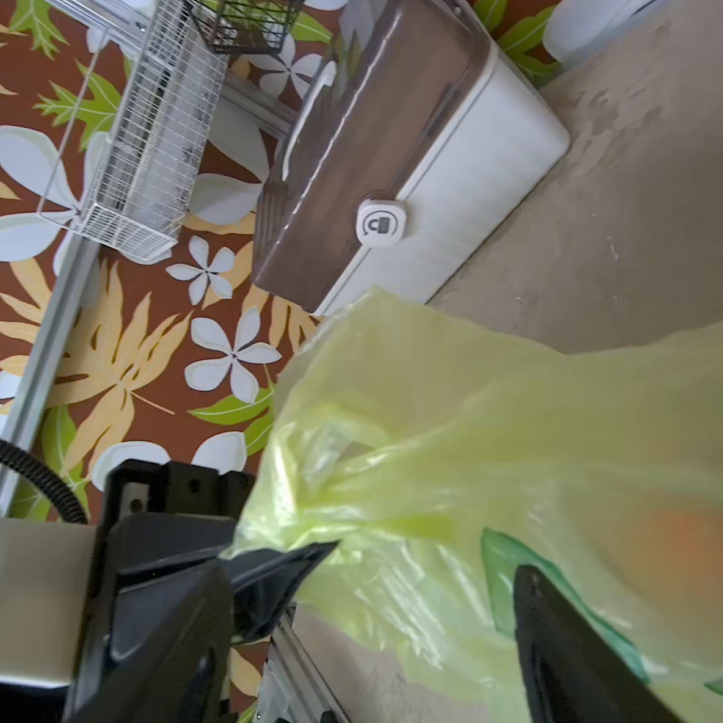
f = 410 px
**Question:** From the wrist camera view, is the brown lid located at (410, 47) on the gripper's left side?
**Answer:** no

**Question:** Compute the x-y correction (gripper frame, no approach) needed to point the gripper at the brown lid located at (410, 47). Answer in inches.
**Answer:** right: 1.1 inches and up: 5.7 inches

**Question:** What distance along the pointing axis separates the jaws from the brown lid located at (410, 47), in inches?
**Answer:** roughly 12.8 inches

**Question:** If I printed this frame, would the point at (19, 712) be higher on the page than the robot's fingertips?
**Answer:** no

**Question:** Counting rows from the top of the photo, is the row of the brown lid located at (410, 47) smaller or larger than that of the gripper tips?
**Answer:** smaller

